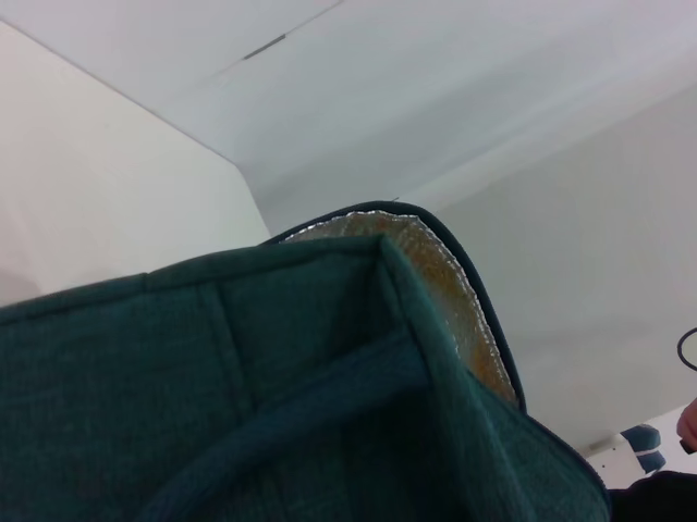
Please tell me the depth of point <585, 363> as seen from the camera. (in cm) About 148.8 centimeters
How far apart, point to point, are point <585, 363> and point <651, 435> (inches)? About 13.2 inches
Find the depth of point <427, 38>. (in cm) About 69.6 centimeters
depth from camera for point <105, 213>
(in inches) About 17.3 inches
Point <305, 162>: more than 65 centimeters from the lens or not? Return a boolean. True
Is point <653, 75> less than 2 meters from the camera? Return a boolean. True
